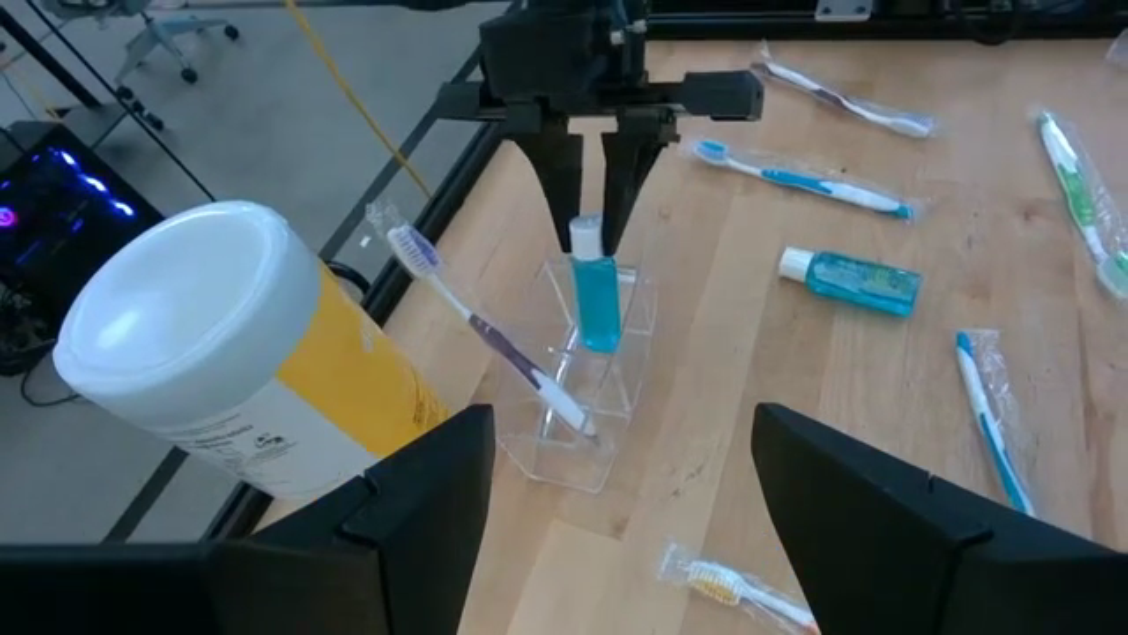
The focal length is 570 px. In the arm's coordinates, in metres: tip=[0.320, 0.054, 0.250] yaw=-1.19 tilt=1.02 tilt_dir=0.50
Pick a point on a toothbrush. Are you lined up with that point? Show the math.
Toothbrush: pixel (711, 150)
Spot straight below the gripper: below the image
Error right in the image ≈ 0.074 m
Error up in the image ≈ 0.378 m
Image right, in the arm's axes = (cos(yaw), sin(yaw)) = (cos(-1.19), sin(-1.19)) = (0.372, -0.928)
Image up, in the arm's axes = (-sin(yaw), cos(yaw)) = (0.928, 0.372)
Move = error right × image right + error up × image up = 0.074 × (0.372, -0.928) + 0.378 × (0.928, 0.372) = (0.378, 0.072) m
Goal = tip + move = (0.320, 0.054) + (0.378, 0.072) = (0.698, 0.126) m
Length of the move = √(0.378² + 0.072²) = 0.385 m
Lined up (within 0.02 m)? 0.385 ≥ 0.02, so no
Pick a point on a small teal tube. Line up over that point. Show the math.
Small teal tube: pixel (864, 283)
Spot straight below the gripper: below the image
Error right in the image ≈ 0.151 m
Error up in the image ≈ 0.209 m
Image right, in the arm's axes = (cos(yaw), sin(yaw)) = (cos(-1.19), sin(-1.19)) = (0.372, -0.928)
Image up, in the arm's axes = (-sin(yaw), cos(yaw)) = (0.928, 0.372)
Move = error right × image right + error up × image up = 0.151 × (0.372, -0.928) + 0.209 × (0.928, 0.372) = (0.250, -0.062) m
Goal = tip + move = (0.320, 0.054) + (0.250, -0.062) = (0.570, -0.008) m
Length of the move = √(0.250² + (-0.062)²) = 0.258 m
Lined up already (within 0.02 m)? 0.258 ≥ 0.02, so no
